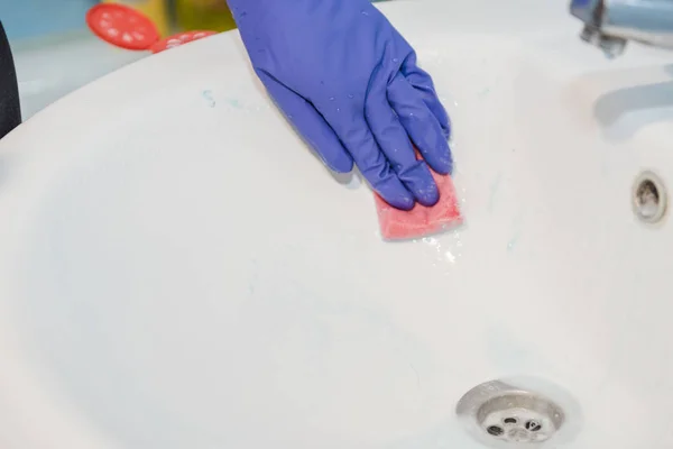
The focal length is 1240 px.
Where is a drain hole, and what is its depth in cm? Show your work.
Pixel: (650, 198)
Edge pixels: (647, 172), (652, 222)
Apparent span = √((652 - 647)² + (222 - 172)²) = 50 px
Real span ≈ 2.9 cm
Depth = focal length × real span / apparent span = 1240 × 2.9 / 50 = 71.9 cm
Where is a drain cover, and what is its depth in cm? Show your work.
Pixel: (510, 413)
Edge pixels: (458, 403), (562, 424)
Apparent span = √((562 - 458)² + (424 - 403)²) = 106 px
Real span ≈ 6.4 cm
Depth = focal length × real span / apparent span = 1240 × 6.4 / 106 = 74.9 cm
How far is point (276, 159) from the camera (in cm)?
80.1
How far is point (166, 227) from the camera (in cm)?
74.9
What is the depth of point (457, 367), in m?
0.774
